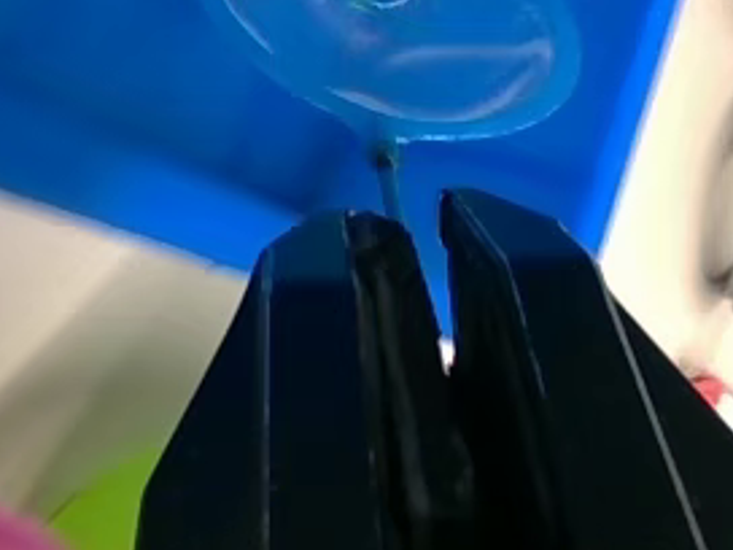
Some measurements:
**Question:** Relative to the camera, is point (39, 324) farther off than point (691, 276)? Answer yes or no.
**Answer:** no

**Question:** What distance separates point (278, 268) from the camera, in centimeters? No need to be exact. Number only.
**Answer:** 8

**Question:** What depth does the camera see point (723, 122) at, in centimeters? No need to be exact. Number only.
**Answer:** 47

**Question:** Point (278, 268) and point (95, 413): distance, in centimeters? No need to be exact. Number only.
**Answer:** 16

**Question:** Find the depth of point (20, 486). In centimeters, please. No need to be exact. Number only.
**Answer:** 22

